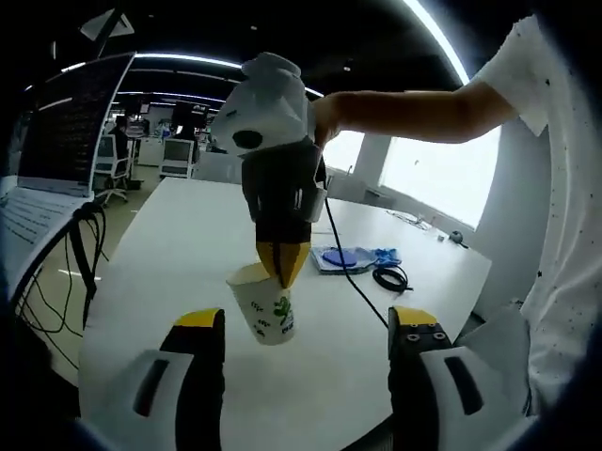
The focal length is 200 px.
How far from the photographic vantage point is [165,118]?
422.5cm

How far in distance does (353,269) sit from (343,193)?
2.045 m

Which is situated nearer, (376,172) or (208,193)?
(208,193)

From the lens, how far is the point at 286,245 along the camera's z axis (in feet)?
0.570

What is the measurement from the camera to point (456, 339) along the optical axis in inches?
11.65

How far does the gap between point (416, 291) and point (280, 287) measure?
1.576 ft

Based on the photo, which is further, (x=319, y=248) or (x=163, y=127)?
(x=163, y=127)

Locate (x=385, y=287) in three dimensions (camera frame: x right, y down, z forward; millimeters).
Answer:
(209, 169, 475)

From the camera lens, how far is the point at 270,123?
12.3cm

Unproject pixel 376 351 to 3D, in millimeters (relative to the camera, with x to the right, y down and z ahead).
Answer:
(119, 218, 268)

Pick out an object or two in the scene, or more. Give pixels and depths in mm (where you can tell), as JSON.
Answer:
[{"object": "coiled black cable", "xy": [392, 278]}, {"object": "white paper cup", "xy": [267, 310], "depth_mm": 174}, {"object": "white table", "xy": [169, 244], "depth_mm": 383}, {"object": "laptop", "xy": [56, 141]}]

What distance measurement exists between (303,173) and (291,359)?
24.2 cm

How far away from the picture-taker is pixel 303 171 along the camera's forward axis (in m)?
0.164

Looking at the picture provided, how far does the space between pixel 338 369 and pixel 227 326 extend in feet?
0.574

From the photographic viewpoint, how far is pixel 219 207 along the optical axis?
694 mm

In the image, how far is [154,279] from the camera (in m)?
0.271

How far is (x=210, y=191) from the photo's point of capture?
0.844 meters

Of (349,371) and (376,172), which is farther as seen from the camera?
(376,172)
